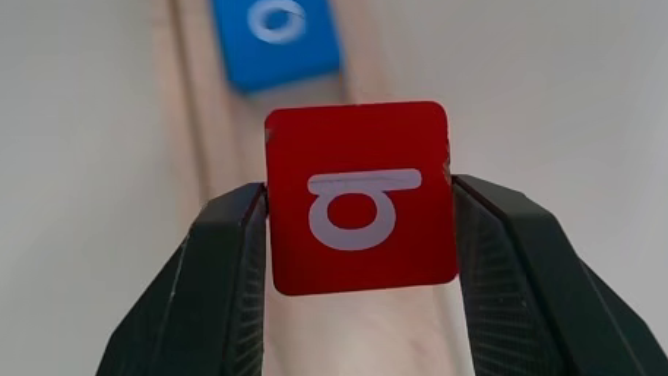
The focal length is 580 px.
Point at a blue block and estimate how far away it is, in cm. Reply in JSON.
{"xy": [275, 27], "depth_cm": 17.4}
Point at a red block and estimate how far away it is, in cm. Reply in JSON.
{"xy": [360, 193], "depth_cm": 10.0}
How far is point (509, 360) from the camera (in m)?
0.07
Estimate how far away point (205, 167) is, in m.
0.17
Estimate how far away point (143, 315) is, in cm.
6.6
